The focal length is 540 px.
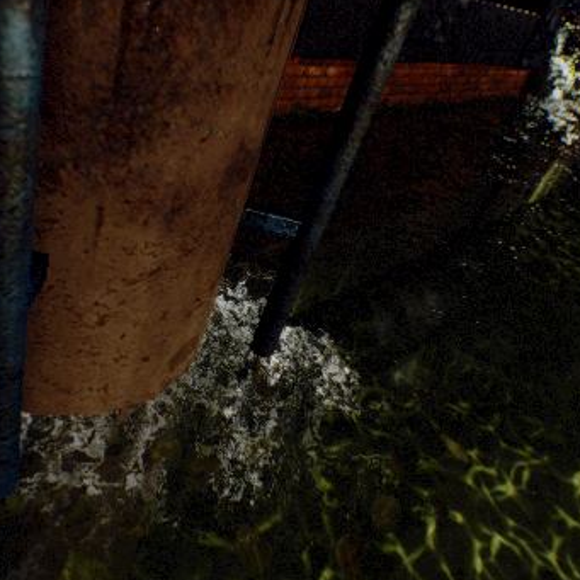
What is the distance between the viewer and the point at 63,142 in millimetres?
1130

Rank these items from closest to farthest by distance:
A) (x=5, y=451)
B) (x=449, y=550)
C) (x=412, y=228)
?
(x=5, y=451) → (x=449, y=550) → (x=412, y=228)

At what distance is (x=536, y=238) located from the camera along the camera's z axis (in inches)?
571

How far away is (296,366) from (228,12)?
21.5ft

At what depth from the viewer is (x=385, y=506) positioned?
184 centimetres

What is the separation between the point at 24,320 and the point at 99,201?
1.08 ft

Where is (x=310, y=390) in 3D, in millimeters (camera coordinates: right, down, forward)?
(236, 1344, 7374)

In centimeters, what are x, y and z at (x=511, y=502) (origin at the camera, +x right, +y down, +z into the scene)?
(299, 292, 782)

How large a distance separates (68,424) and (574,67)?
11479 millimetres

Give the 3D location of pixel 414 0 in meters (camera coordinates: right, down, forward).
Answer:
(0.32, -0.76, 1.45)

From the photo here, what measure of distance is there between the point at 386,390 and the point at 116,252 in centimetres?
728

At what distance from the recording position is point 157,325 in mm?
1597

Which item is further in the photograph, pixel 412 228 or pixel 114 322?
pixel 412 228

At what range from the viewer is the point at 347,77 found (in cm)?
519

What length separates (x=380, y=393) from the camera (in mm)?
8091

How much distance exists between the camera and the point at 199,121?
123 centimetres

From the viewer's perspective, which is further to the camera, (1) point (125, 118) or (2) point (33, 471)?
(2) point (33, 471)

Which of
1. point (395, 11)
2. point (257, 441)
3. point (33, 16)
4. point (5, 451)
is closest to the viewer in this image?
point (33, 16)

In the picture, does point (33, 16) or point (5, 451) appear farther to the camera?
point (5, 451)

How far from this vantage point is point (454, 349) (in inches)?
383

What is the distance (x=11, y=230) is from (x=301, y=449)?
622 cm

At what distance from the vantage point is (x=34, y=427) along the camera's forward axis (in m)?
1.66

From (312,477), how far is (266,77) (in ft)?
19.5
